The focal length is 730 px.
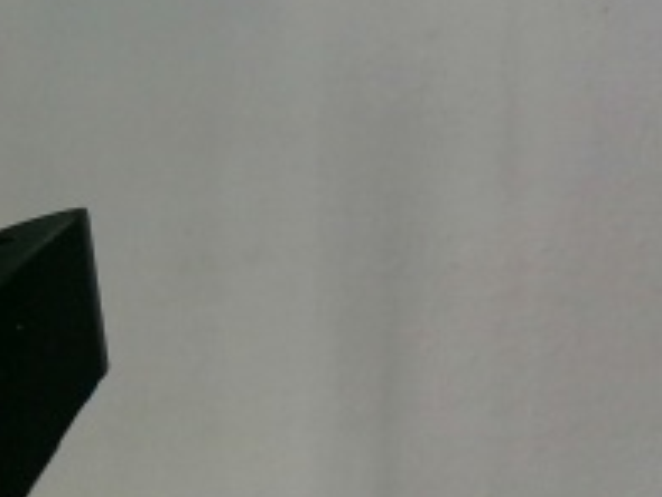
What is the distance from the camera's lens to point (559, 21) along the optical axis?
0.197 metres

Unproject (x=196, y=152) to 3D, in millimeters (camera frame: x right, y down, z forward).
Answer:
(-38, -27, 209)

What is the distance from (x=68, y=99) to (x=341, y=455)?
5.06 inches

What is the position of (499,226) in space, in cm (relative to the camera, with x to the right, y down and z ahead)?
(4.8, -0.6, 20.6)

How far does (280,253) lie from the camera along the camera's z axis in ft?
0.693

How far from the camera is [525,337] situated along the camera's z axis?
0.209 metres

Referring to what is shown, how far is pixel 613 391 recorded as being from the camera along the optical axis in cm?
20.9

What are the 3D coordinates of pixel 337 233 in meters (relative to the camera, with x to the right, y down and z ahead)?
(0.002, -0.005, 0.209)

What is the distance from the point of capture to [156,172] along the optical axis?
0.691 feet

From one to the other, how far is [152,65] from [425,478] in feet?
0.466

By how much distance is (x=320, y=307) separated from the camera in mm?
212

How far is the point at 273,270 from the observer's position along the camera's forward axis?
0.212m

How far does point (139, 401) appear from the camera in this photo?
21.9 cm

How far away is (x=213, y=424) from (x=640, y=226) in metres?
0.135

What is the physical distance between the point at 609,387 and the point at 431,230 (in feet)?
0.226

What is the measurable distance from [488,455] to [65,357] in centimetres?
15.3

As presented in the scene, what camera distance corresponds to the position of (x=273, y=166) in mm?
208

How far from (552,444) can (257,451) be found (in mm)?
86
